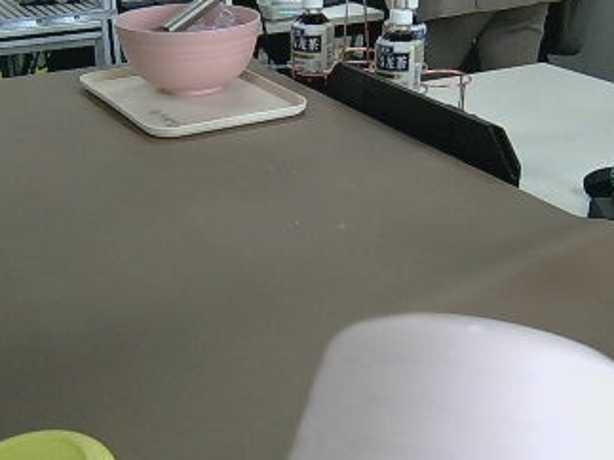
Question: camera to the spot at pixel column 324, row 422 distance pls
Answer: approximately 132 mm

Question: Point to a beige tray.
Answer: column 263, row 107

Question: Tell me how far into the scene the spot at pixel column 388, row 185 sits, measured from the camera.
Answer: approximately 896 mm

